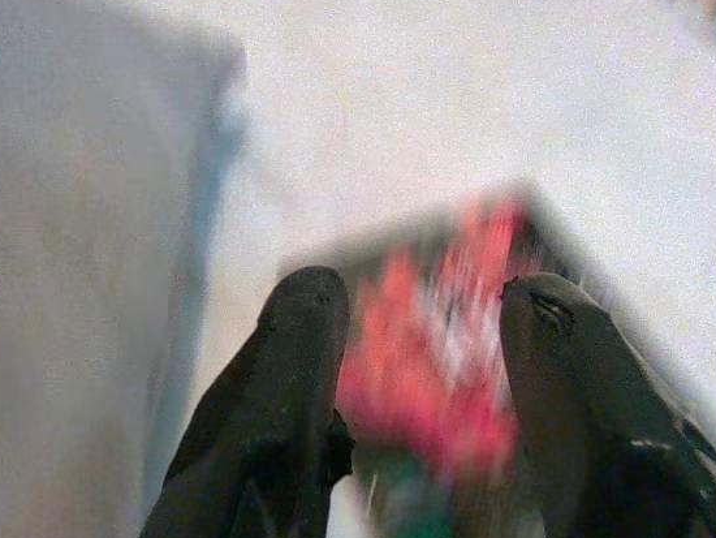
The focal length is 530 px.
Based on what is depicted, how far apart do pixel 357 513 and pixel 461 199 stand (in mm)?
188

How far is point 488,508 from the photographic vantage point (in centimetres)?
21.6

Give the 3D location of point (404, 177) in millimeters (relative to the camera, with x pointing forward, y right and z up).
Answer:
(339, 30, 58)

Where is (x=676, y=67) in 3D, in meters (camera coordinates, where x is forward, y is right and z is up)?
(0.411, 0.256, 0.162)

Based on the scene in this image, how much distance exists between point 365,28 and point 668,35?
261 millimetres

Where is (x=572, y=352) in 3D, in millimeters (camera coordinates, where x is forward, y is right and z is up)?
(70, 28, -11)

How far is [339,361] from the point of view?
3.43 inches

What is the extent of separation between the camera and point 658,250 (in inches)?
11.83

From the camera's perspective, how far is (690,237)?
307 millimetres

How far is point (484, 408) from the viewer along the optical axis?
238 mm

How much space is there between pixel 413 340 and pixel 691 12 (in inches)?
16.92

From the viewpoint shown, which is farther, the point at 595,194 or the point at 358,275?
the point at 595,194

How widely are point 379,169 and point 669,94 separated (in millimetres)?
238

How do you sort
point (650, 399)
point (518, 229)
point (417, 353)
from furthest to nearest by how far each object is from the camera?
point (518, 229)
point (417, 353)
point (650, 399)

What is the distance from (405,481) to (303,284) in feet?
0.526

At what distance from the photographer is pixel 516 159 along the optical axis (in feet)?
1.144

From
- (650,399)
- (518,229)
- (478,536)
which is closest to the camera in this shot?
(650,399)

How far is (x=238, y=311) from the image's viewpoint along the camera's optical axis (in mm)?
276

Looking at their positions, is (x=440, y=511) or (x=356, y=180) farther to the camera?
(x=356, y=180)

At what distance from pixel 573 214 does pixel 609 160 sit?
62mm

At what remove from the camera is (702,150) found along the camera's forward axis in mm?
352

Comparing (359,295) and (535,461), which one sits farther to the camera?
(359,295)

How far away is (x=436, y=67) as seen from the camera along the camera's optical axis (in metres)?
0.417
